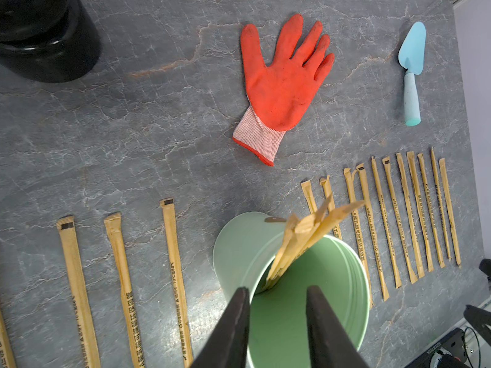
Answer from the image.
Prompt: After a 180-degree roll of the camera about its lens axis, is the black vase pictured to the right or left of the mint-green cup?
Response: Right.

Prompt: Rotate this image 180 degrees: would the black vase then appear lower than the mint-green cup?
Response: Yes.

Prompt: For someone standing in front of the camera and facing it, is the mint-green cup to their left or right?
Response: Left.

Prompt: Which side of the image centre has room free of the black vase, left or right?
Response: Right.

